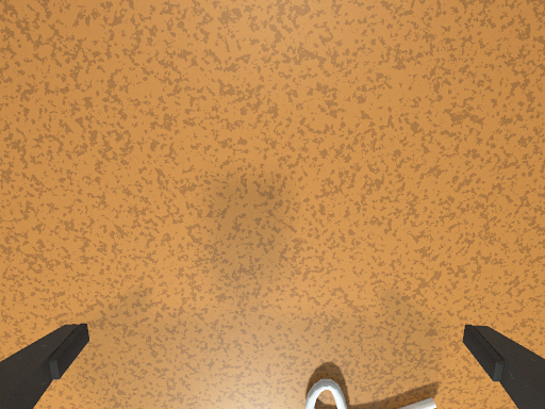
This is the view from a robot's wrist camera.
Q: Which one is less deep in the scene, the spot at x=351, y=86 or the spot at x=340, y=318?
(A) the spot at x=340, y=318
(B) the spot at x=351, y=86
A: (B)
Q: I'm checking: the spot at x=146, y=210 further than 8 cm from the camera?
(A) No
(B) Yes
A: (B)
Q: Tell me whether the spot at x=58, y=321 is closer to the camera than the spot at x=384, y=81.
(A) Yes
(B) No
A: (B)
Q: Could you estimate how far the spot at x=416, y=149 is from the camera?
(A) 37.4 cm
(B) 77.9 cm
(C) 162.4 cm
(D) 17.9 cm
A: (D)
Q: Please tell me the depth of the spot at x=292, y=287 as seen from the camera.
(A) 11.7 cm
(B) 4.0 cm
(C) 19.9 cm
(D) 6.8 cm
A: (C)
Q: Find the distance between the spot at x=340, y=318 and the spot at x=351, y=86.
(A) 6.7 cm
(B) 3.8 cm
(C) 11.9 cm
(D) 21.1 cm
A: (C)
Q: I need the actual distance from the spot at x=58, y=321 to the spot at x=146, y=210, not the on-screen one.
(A) 5.2 cm
(B) 8.1 cm
(C) 12.6 cm
A: (B)
